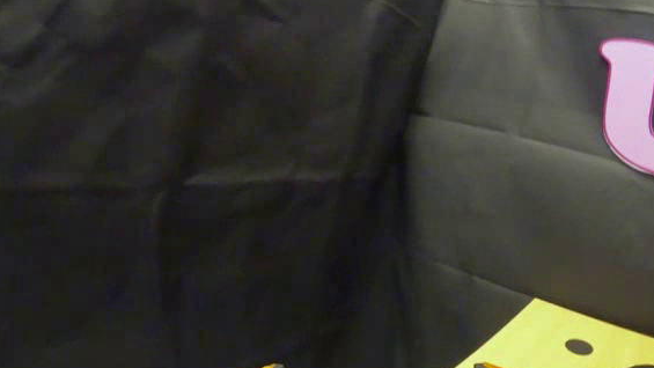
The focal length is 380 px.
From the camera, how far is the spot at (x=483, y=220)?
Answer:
73.5 cm
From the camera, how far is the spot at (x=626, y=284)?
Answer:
50.0 cm
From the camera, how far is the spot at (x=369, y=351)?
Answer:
82.0 cm
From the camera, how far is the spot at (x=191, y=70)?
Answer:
42.5 cm
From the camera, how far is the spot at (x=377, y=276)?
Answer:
79.9 cm
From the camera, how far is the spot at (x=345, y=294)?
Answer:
72.3 cm
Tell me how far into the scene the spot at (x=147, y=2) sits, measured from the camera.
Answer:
35.4 cm
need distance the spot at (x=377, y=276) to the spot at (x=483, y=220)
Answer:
27.5 cm
